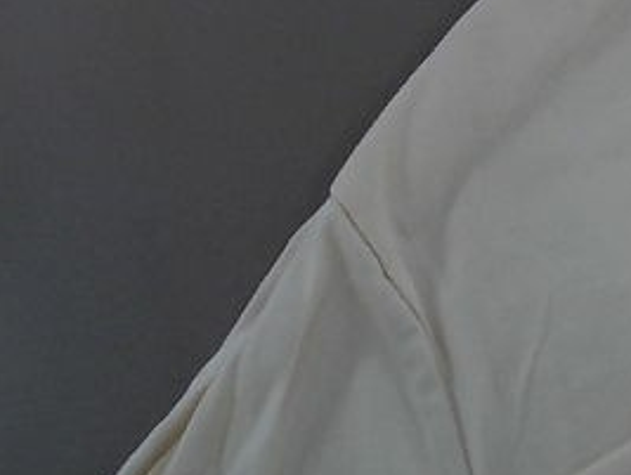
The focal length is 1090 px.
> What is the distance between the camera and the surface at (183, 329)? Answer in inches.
13.4
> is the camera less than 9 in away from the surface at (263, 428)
Nope
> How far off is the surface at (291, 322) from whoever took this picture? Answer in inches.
12.4
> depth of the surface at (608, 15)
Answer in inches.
12.6
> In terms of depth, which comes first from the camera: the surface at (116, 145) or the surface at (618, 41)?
surface at (618, 41)
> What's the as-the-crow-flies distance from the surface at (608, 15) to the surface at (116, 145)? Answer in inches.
6.4
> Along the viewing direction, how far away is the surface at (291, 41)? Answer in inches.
14.0
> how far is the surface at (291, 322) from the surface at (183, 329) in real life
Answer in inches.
1.7
